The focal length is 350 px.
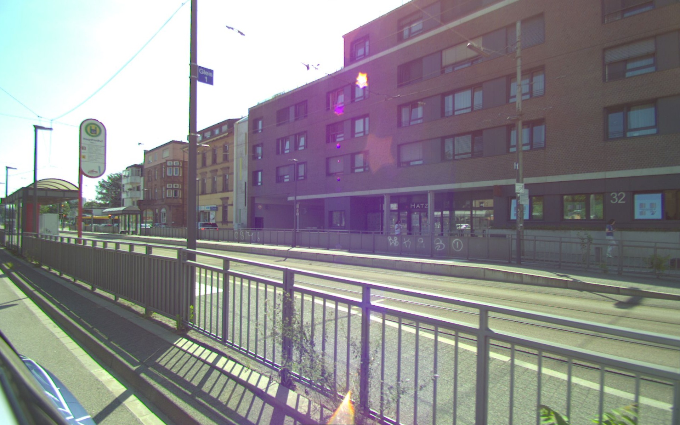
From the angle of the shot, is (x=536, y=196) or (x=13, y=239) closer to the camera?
(x=13, y=239)

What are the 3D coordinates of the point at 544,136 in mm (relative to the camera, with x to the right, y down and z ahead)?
(11724, -4046, 19765)

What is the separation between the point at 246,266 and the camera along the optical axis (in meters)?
13.1

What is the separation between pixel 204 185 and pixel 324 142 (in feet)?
80.7

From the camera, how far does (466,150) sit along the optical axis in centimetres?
2304

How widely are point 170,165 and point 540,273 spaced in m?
59.0

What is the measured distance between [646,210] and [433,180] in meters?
11.1

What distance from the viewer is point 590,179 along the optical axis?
18030 millimetres

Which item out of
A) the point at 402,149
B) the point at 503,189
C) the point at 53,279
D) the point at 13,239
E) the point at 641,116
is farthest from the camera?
the point at 402,149

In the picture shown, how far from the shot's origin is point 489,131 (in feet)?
71.1

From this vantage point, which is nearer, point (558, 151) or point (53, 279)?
point (53, 279)

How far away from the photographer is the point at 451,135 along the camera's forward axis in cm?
2344

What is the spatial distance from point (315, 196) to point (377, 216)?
20.5 feet

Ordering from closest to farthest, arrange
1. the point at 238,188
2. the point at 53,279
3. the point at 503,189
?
the point at 53,279 → the point at 503,189 → the point at 238,188

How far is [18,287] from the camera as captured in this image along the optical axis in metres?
7.91

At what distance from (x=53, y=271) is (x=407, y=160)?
847 inches

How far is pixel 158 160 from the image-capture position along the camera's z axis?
6137 cm

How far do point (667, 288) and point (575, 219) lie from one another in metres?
12.4

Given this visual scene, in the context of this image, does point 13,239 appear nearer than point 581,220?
Yes

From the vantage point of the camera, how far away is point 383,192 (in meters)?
27.0

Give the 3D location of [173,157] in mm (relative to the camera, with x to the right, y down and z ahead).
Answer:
(-26015, -8513, 56955)

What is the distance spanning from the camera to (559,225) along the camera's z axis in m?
18.9

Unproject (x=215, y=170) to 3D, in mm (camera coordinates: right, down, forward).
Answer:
(-15685, -5297, 46665)
